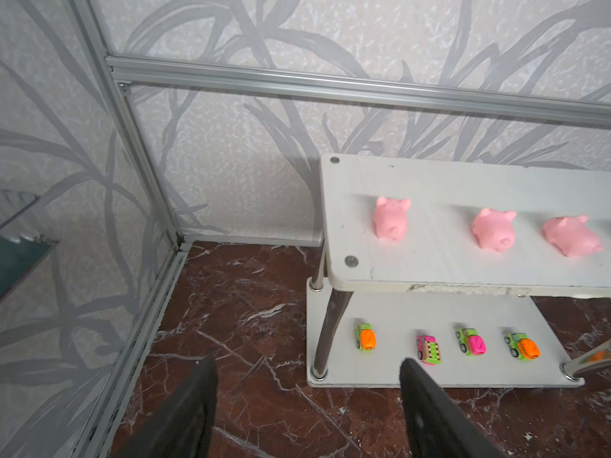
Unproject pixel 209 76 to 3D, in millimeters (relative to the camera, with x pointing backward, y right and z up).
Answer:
(-447, -164, 246)

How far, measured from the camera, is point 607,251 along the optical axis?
26.7cm

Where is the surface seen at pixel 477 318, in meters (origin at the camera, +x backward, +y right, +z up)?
(-0.521, 0.356, -0.172)

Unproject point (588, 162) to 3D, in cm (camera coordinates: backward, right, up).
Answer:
(-57.4, 65.4, 14.4)

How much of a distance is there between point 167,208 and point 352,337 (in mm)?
522

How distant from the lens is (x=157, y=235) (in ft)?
2.197

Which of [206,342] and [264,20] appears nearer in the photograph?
[264,20]

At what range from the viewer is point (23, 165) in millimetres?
346

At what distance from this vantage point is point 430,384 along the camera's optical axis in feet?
0.257

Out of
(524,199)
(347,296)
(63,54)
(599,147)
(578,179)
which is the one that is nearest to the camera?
(347,296)

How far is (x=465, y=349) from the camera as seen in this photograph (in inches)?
18.42

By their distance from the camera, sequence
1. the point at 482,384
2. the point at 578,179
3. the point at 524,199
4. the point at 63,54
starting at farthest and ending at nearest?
the point at 482,384
the point at 63,54
the point at 578,179
the point at 524,199

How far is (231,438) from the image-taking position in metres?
0.424

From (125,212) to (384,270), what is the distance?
549 mm

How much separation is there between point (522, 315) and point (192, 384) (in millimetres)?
679

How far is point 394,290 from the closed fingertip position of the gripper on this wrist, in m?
0.157

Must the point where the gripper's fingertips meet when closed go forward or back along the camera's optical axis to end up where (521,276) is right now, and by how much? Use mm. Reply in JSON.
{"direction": "forward", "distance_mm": 142}

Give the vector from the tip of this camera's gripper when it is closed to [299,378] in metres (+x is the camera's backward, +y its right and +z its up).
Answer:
(-0.394, -0.013, -0.213)

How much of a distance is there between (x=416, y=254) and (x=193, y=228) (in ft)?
2.079

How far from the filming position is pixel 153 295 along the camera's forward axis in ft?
2.090

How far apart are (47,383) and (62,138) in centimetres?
34.5

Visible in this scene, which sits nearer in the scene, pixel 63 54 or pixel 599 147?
pixel 63 54

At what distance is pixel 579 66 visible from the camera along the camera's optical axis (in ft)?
1.469

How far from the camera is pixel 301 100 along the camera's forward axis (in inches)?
19.59

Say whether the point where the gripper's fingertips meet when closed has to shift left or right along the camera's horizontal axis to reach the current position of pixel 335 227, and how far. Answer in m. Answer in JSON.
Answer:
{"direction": "right", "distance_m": 0.029}

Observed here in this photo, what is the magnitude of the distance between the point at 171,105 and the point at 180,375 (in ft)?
1.567

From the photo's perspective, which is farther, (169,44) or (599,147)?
(599,147)
